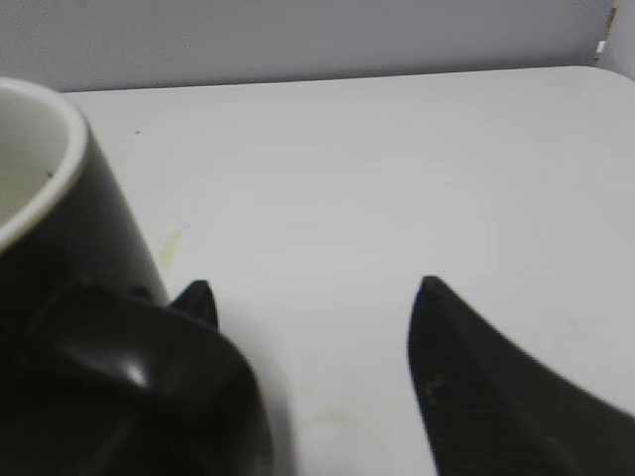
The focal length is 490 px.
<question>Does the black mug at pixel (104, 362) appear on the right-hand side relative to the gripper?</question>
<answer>no</answer>
